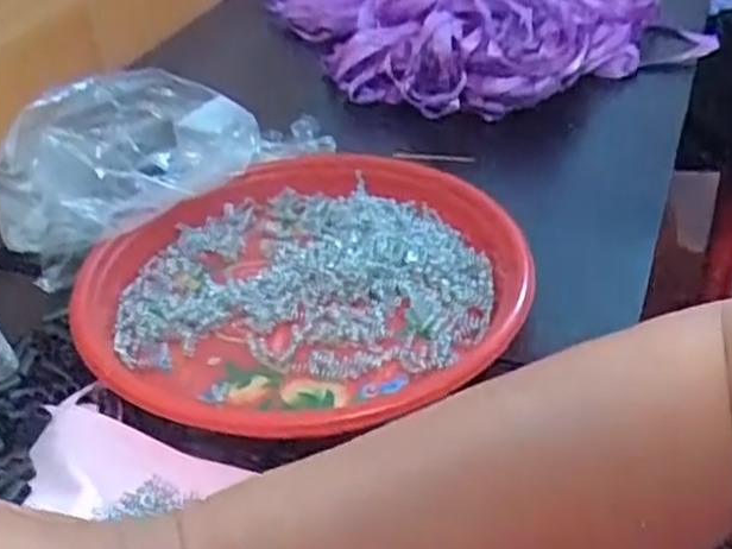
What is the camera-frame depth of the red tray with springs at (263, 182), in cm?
45.1
